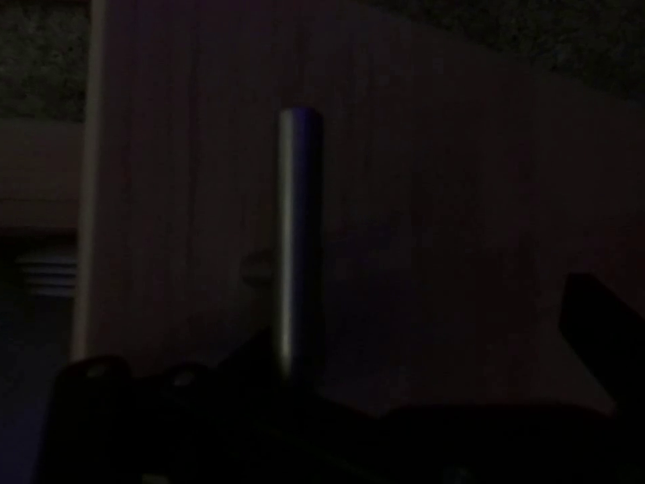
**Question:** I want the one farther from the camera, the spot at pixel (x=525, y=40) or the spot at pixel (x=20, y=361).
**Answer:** the spot at pixel (x=525, y=40)

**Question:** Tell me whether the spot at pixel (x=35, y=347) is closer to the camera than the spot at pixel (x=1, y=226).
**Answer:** no

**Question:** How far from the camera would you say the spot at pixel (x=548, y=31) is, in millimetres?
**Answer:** 619 mm

